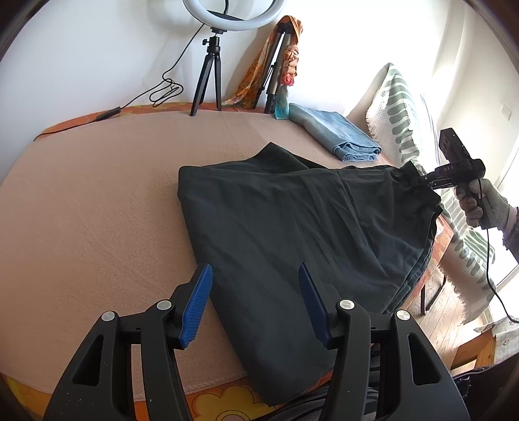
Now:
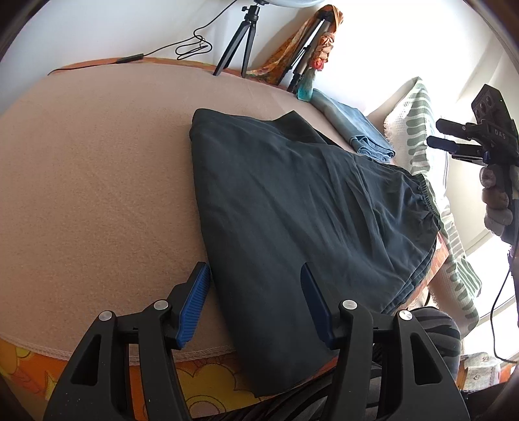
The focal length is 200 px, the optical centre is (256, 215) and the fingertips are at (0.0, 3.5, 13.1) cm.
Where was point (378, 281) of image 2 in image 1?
[369, 294]
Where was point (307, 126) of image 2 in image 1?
[286, 155]
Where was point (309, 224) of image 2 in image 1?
[297, 258]
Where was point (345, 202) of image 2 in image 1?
[331, 224]
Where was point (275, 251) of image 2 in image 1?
[268, 294]
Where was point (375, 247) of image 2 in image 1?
[365, 260]
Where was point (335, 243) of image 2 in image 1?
[324, 268]
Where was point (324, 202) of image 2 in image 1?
[310, 229]
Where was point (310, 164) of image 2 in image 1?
[292, 194]
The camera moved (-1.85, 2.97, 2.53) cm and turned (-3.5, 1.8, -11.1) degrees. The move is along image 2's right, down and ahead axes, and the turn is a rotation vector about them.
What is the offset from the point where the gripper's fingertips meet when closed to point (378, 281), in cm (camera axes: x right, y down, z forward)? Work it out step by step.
Match in image 1: (369, 294)
Lens distortion: too large to triangulate
Depth ≈ 16.0 cm
Right of the camera ≈ 11.8 cm
Down from the camera ≈ 6.4 cm
From the fingertips = (right, down, depth) − fingertips = (11.8, 6.4, 16.0) − (0.0, 3.5, 13.1) = (11.8, 2.9, 2.9) cm
If I closed now, would that point be between the fingertips? no
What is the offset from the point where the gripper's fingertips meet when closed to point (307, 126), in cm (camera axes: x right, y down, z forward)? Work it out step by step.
Match in image 1: (286, 155)
Lens distortion: too large to triangulate
Depth ≈ 25.4 cm
Right of the camera ≈ 7.1 cm
Down from the camera ≈ -12.4 cm
From the fingertips = (right, down, depth) − fingertips = (7.1, -12.4, 25.4) − (0.0, 3.5, 13.1) = (7.1, -15.9, 12.3) cm
If I closed now, would that point be between the fingertips? no
